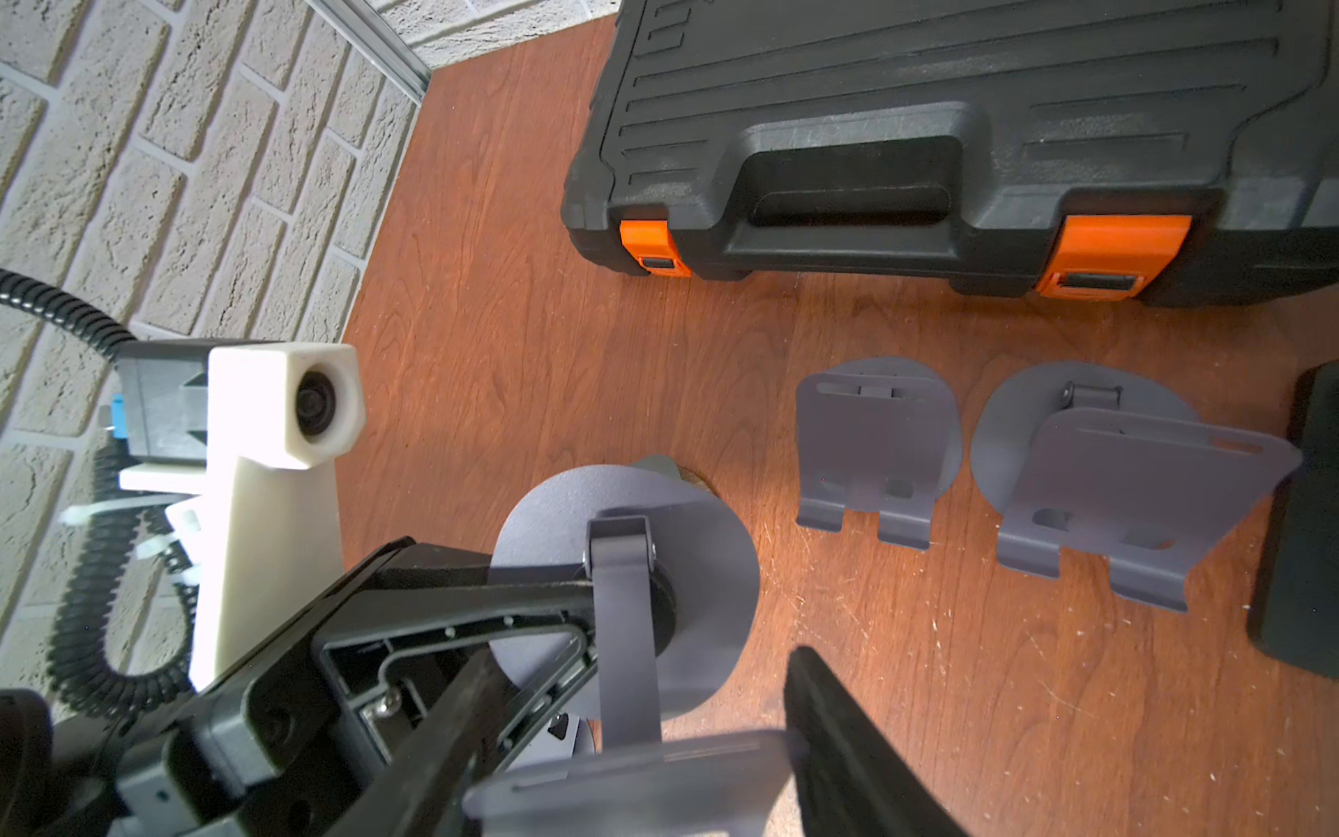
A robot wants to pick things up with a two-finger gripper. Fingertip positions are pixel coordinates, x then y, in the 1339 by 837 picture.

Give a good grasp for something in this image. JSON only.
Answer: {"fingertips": [[776, 410], [986, 424]]}

